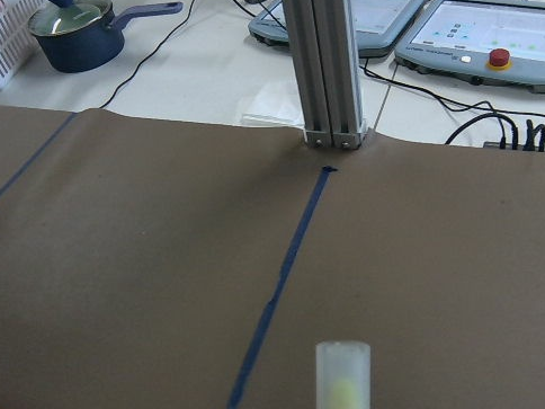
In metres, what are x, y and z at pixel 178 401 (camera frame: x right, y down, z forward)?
(-0.076, 0.159, 0.426)

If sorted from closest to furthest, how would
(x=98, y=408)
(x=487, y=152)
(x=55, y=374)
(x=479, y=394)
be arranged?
(x=479, y=394) → (x=98, y=408) → (x=55, y=374) → (x=487, y=152)

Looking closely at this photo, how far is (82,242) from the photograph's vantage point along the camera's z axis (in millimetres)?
576

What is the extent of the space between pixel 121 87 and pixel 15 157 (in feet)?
1.072

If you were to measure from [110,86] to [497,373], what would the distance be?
856mm

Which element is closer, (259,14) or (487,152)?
(487,152)

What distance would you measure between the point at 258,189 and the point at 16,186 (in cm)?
32.0

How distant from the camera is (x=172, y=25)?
1.138m

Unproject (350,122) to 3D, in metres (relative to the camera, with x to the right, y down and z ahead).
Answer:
(0.085, -0.089, 0.559)

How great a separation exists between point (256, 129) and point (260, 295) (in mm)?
249

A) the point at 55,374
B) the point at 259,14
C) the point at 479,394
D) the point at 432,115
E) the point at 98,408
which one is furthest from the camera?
the point at 259,14

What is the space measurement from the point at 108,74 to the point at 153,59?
93mm

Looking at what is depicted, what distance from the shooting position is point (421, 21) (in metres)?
0.897

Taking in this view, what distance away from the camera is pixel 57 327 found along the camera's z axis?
1.650 feet

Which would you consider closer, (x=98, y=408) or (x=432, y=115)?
(x=98, y=408)

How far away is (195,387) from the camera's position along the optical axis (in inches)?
17.00

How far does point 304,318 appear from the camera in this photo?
1.494 feet

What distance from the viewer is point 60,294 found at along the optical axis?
531 millimetres

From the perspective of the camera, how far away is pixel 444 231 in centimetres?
48.9

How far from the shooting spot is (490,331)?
412 millimetres

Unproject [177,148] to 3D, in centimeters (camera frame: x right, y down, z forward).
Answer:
(-11.9, -7.1, 66.2)

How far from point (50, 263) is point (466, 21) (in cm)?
74.5
